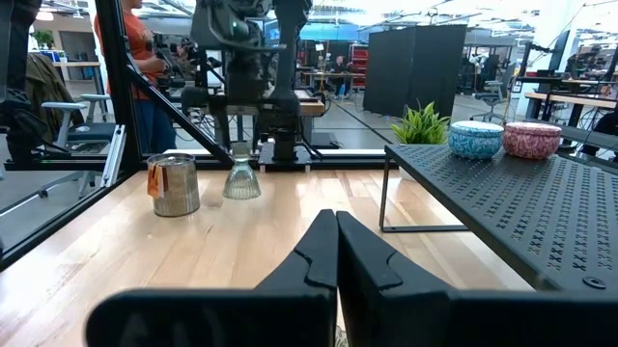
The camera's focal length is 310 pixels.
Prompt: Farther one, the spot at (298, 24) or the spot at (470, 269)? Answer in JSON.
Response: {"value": "spot at (298, 24)"}

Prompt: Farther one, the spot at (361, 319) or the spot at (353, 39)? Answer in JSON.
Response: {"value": "spot at (353, 39)"}

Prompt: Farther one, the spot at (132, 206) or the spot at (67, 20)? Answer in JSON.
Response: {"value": "spot at (67, 20)"}

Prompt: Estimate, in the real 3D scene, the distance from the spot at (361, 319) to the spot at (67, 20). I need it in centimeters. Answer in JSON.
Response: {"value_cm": 518}

